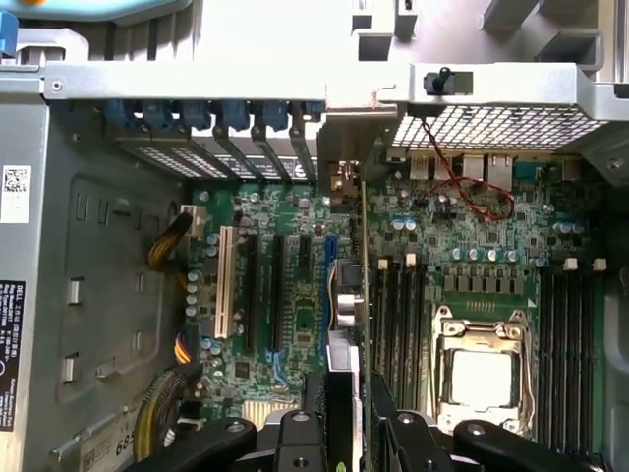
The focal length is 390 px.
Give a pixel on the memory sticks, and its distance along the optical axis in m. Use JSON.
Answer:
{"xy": [398, 316], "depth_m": 0.297}

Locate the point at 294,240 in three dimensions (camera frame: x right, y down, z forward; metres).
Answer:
(-0.015, 0.000, 0.309)

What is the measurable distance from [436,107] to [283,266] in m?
0.18

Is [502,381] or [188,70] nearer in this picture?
[188,70]

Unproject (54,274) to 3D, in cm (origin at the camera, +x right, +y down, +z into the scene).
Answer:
(-12.1, 1.6, 17.9)

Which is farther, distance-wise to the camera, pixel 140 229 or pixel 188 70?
pixel 140 229

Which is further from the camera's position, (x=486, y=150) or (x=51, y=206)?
(x=486, y=150)

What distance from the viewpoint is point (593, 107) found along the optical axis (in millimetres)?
164

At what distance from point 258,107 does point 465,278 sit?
0.643 feet

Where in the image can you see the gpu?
(364, 295)

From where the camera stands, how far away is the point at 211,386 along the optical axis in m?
0.31

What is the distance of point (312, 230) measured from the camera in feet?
1.01

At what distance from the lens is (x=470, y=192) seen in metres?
0.30

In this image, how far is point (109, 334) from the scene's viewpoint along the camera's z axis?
0.737ft

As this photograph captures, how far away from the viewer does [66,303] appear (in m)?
0.19

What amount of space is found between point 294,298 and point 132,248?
12.5 centimetres

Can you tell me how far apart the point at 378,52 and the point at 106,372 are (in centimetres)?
29.7

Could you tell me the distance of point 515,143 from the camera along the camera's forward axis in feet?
0.82

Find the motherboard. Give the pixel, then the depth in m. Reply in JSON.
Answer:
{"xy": [295, 333], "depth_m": 0.306}

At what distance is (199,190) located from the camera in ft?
1.04
